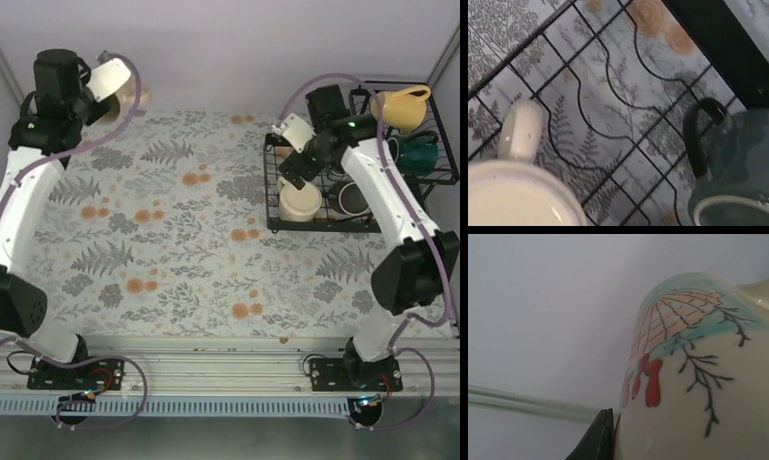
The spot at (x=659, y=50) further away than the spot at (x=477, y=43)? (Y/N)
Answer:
Y
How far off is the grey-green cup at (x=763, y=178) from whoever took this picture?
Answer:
~27 cm
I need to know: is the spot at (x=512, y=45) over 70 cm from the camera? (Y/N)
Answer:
N
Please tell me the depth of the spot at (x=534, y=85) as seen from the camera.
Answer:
~31 cm
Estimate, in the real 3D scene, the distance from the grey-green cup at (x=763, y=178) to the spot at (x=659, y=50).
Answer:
~15 cm
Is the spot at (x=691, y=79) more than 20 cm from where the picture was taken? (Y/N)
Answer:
Y
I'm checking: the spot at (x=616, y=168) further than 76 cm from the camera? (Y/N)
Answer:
N
